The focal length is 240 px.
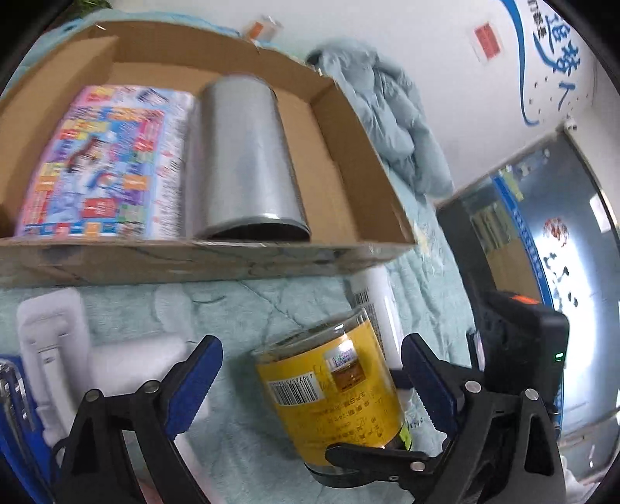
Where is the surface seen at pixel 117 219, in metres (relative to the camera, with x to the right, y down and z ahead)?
(-0.122, -0.031, 0.113)

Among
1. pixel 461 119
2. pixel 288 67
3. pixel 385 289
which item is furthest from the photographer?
pixel 461 119

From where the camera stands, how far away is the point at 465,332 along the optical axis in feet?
1.51

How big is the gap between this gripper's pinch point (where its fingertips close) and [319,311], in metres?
0.10

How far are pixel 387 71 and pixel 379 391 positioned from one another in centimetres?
60.3

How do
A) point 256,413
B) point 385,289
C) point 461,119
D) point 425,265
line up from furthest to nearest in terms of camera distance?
point 461,119 > point 425,265 > point 385,289 > point 256,413

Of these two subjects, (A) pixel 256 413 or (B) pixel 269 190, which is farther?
(A) pixel 256 413

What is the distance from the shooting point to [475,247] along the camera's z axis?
2.05 metres

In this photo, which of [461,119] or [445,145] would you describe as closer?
[461,119]

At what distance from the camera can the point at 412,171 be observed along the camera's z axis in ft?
1.72

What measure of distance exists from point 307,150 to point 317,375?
0.991 feet

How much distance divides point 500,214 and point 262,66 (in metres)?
2.51

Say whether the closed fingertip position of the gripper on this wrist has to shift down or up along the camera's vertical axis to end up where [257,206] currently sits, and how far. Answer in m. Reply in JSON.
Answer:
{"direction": "up", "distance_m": 0.068}

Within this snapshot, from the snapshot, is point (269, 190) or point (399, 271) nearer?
point (269, 190)

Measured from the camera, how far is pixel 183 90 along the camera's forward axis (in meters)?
0.22

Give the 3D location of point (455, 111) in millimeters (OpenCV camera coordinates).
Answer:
(865, -937, 986)

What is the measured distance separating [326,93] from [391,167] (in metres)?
0.26

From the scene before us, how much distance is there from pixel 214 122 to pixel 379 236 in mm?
223

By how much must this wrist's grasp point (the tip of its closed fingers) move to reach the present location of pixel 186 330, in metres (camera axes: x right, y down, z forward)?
(-0.088, 0.009, 0.021)

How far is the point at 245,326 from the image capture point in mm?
182

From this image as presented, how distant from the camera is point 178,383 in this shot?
69mm

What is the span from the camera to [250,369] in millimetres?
170

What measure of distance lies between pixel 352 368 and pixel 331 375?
13 millimetres

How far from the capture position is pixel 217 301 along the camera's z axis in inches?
6.88

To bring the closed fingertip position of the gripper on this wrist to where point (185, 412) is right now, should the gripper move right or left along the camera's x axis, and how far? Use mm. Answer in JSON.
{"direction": "left", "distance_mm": 45}

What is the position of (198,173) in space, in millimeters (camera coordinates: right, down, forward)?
(-70, -60, 132)

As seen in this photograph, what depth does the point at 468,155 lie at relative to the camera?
1451 millimetres
